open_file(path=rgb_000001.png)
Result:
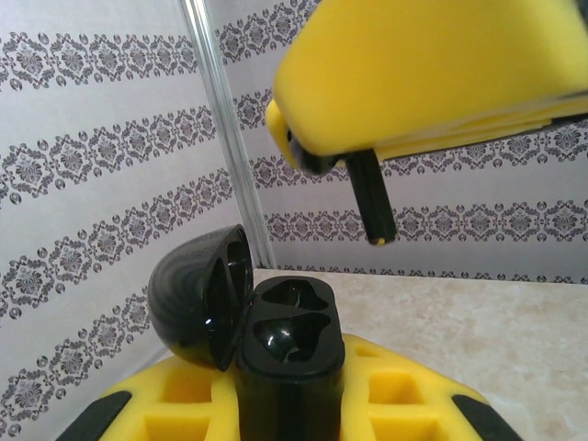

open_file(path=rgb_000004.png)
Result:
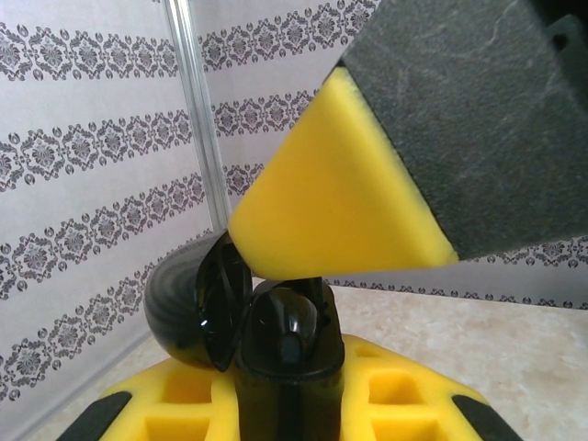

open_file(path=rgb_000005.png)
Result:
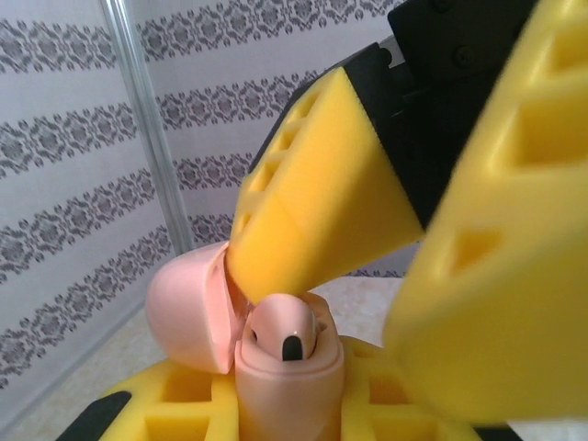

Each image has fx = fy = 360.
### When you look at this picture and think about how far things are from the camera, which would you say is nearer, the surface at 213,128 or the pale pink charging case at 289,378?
pale pink charging case at 289,378

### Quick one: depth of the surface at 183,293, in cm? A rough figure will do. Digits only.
6

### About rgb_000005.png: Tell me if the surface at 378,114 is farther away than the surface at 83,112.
no

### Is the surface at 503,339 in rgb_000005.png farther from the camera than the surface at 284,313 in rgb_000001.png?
no

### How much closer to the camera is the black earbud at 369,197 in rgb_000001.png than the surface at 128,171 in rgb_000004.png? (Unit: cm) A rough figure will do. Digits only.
57

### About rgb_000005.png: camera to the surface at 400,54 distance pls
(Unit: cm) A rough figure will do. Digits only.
12

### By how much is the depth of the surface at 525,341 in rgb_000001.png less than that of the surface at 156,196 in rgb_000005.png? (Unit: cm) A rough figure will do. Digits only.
35

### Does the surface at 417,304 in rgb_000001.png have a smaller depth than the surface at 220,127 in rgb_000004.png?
yes

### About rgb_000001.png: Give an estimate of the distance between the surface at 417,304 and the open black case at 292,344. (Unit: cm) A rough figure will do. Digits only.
55

